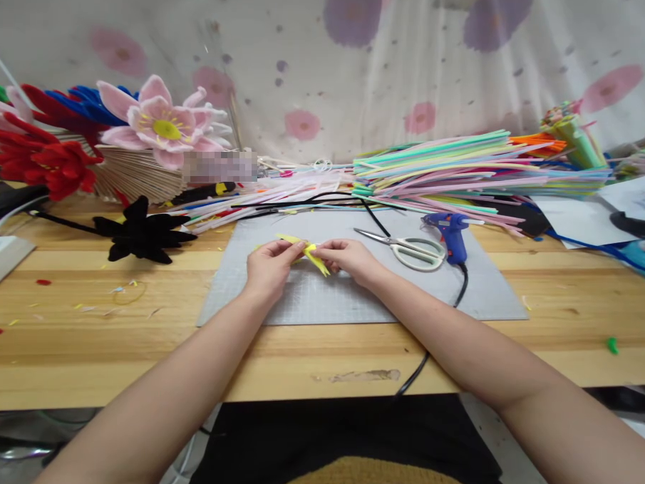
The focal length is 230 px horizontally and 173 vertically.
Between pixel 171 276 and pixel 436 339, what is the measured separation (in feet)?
1.251

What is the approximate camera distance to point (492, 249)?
1.323 ft

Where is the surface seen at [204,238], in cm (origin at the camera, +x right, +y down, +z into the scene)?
(-20.9, -0.7, 41.7)

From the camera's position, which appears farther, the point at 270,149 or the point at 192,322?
the point at 270,149

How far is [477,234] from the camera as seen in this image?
0.427 m

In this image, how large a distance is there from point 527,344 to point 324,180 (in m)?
0.519

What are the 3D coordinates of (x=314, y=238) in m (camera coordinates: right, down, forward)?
(-0.014, -0.007, 0.408)

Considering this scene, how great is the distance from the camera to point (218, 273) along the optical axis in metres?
0.356

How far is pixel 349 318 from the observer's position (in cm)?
29.7

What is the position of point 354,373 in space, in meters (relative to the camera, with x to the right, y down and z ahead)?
(0.037, 0.202, 0.251)

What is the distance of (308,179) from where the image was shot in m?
0.528

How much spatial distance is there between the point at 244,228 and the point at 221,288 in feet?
0.505

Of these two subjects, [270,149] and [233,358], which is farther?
[270,149]

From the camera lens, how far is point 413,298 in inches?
10.02

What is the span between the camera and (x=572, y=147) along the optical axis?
461 mm

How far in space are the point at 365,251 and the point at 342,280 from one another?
0.076 metres

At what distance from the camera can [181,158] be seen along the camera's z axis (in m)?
0.338

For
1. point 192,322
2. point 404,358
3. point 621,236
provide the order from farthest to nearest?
point 621,236 > point 192,322 > point 404,358

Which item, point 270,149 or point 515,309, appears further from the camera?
point 270,149

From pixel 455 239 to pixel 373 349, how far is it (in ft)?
0.820

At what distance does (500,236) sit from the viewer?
424 mm

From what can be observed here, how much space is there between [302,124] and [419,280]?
0.489 metres

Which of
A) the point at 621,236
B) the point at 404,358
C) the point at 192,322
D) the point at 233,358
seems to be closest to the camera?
the point at 233,358
